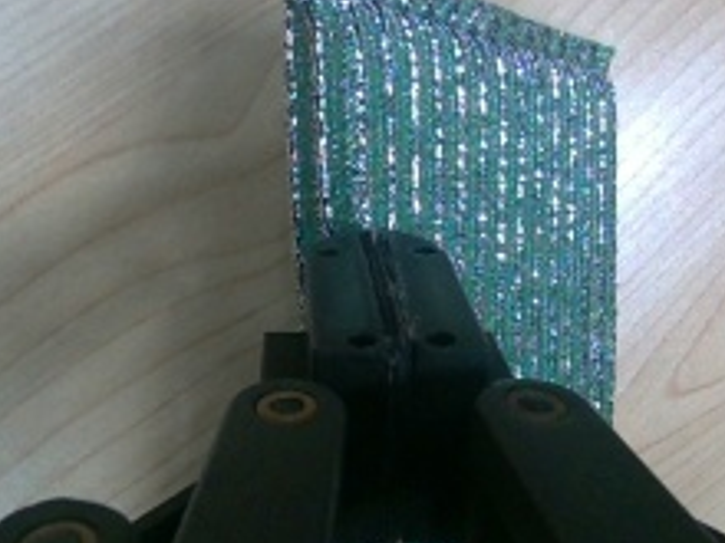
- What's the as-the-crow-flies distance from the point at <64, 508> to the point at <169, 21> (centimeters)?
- Somewhere around 11.1cm.
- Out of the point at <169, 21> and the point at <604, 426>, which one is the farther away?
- The point at <169, 21> is more distant.
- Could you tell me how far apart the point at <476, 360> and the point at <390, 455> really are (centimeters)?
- 1.5cm or so.
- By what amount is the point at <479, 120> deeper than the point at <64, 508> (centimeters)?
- By about 8.6cm.
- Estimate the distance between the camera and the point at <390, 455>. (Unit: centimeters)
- Depth: 8.3cm.
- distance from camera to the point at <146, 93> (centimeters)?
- The camera is 14.4cm from the point at <146, 93>.
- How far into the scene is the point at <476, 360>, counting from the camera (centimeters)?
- It's 8.3cm away.
